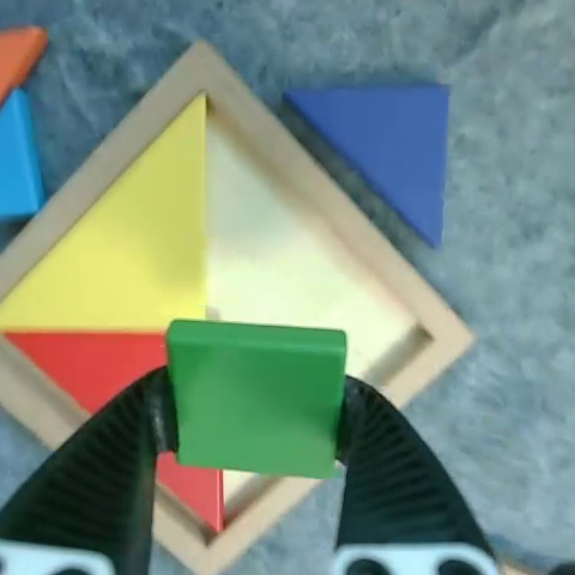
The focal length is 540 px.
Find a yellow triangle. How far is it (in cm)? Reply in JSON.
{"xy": [117, 259], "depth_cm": 16.0}
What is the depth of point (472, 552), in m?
0.077
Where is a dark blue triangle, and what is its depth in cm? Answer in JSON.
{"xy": [388, 138], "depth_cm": 15.8}
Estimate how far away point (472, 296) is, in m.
0.176
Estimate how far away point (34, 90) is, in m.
0.161
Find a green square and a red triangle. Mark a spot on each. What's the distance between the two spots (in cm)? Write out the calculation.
Green square: at (255, 397), depth ≈ 11.2 cm
Red triangle: at (100, 359), depth ≈ 16.6 cm
Gap across the image ≈ 4.7 cm
Depth gap = 16.6 - 11.2 = 5.4 cm
Distance = √(gap across the image² + depth gap²) = √(4.7² + 5.4²) = 7.2 cm
